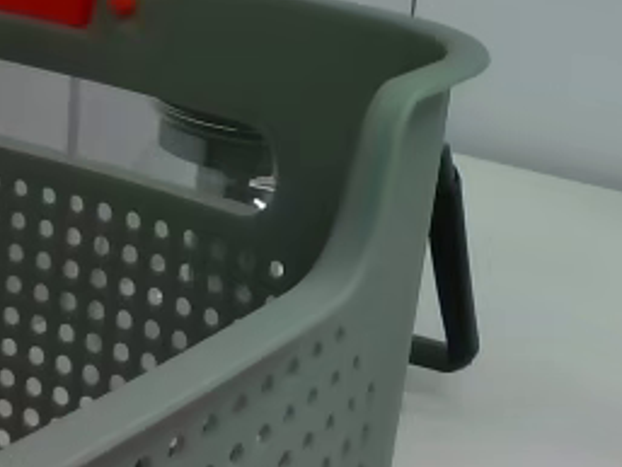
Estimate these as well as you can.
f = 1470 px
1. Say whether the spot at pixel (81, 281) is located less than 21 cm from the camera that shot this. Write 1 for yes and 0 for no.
0
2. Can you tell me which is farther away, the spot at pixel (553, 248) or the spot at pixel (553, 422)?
Farther: the spot at pixel (553, 248)
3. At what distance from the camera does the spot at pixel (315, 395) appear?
It's 30.7 cm away.
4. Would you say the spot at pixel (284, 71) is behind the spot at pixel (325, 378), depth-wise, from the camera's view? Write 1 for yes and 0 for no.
1
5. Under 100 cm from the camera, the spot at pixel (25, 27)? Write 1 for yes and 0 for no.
1
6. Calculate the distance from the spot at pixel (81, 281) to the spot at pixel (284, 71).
Around 9.7 cm, point to point.
